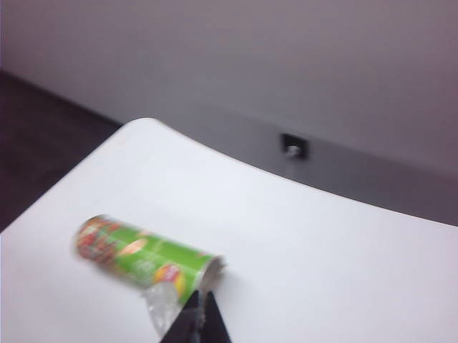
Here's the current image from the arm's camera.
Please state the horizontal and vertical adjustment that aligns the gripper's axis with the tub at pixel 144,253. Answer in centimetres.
Left 11.1 cm / down 23.1 cm.

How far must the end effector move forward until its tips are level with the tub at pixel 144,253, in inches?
Approx. 9.4 in.

